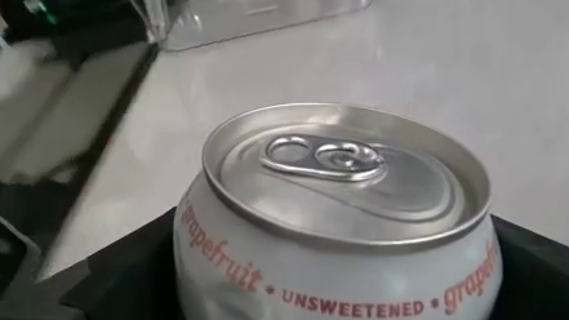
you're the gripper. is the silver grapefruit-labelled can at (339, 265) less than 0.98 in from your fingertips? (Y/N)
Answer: N
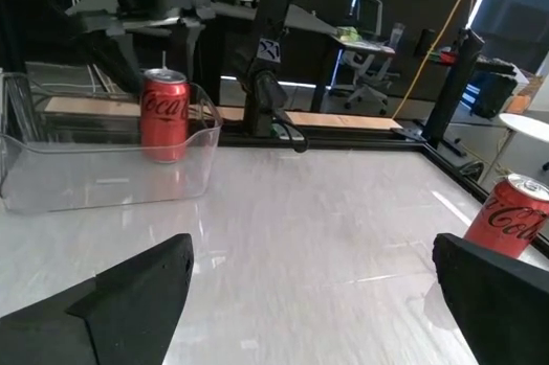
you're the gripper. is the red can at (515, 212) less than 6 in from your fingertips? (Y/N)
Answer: N
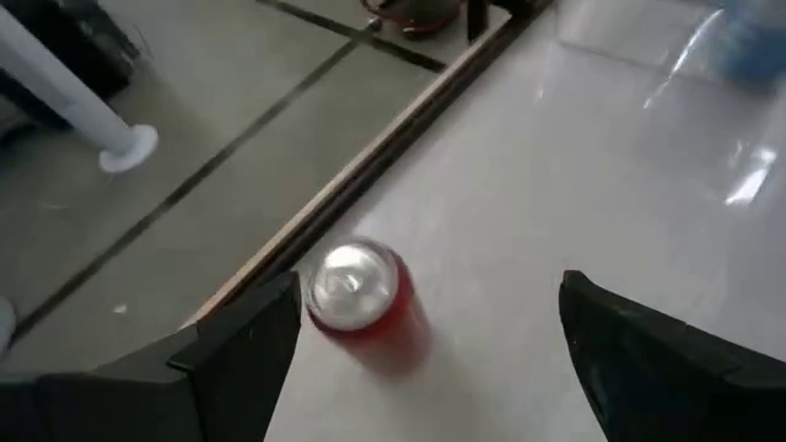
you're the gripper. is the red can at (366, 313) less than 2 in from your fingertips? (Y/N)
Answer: N
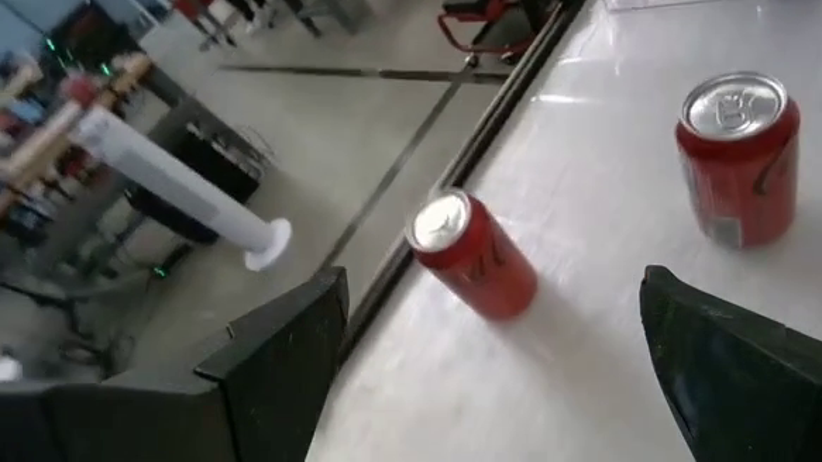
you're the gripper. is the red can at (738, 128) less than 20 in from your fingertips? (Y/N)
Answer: Y
